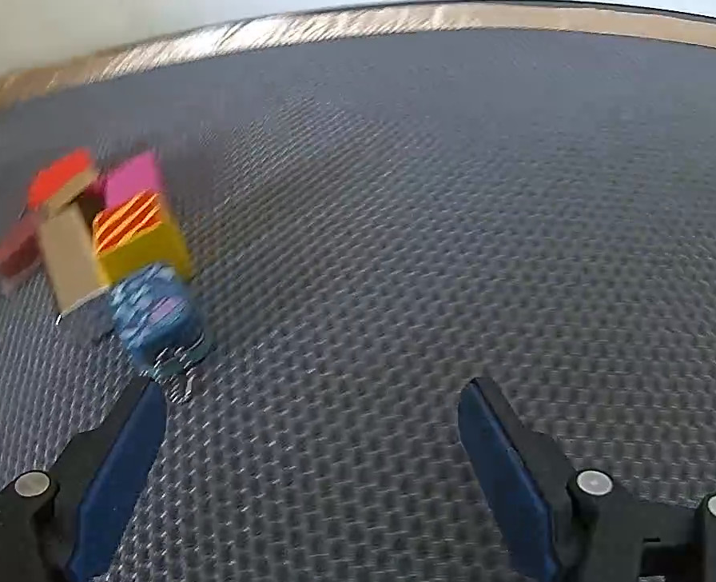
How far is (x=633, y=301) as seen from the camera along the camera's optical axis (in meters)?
0.147

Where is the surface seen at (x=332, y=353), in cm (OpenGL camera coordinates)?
(-0.8, -2.0, -15.7)

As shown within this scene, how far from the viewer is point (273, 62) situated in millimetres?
313

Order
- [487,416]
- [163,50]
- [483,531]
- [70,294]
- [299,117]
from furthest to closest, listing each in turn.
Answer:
[163,50] → [299,117] → [70,294] → [483,531] → [487,416]

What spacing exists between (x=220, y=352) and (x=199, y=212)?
8.2cm

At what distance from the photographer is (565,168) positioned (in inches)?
7.59

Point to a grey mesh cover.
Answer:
(475,232)

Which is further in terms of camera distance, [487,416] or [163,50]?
[163,50]

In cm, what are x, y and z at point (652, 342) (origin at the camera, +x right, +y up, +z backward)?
(9.4, -1.7, -13.6)

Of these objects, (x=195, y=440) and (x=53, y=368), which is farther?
(x=53, y=368)

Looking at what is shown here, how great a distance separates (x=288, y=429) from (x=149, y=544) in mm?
56

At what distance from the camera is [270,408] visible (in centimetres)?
14.7

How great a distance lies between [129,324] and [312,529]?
3.26 inches

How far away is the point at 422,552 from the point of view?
0.371ft

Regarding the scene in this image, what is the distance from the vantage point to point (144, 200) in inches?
6.73

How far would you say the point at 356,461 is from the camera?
133mm

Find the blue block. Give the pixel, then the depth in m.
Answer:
[155,312], 0.145 m

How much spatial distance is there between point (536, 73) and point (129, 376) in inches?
9.88

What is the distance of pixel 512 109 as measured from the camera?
22.6 cm
